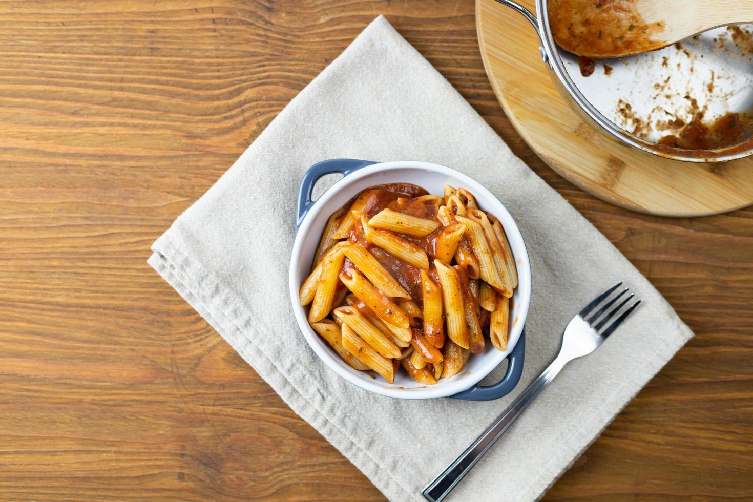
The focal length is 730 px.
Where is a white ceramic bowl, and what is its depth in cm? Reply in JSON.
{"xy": [434, 186], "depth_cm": 44.3}
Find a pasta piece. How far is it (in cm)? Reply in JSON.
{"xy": [471, 314], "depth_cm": 41.7}
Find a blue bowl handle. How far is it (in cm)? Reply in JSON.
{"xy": [318, 174], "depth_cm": 43.4}
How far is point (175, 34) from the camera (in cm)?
50.0
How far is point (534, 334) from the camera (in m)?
0.476
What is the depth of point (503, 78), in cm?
47.5
